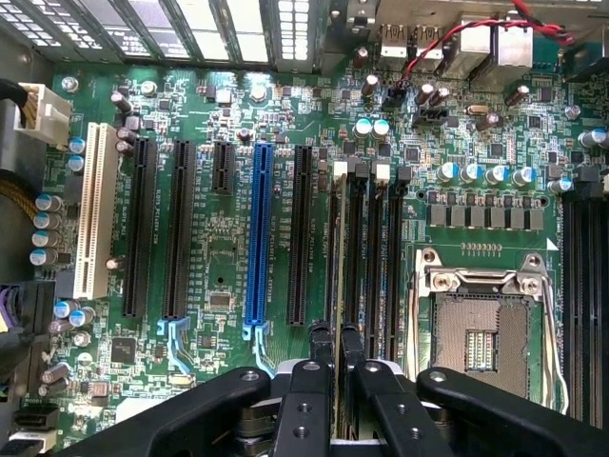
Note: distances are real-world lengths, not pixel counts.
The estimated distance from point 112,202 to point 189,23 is 9.4 centimeters.
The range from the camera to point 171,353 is 17.4 centimeters.
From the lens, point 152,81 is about 19.9 centimeters away.
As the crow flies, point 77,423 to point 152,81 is 18.0 centimeters.
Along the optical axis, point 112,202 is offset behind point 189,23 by 2.6 centimeters.
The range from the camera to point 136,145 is 18.6 centimeters.
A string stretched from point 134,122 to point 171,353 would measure 11.9 centimeters.
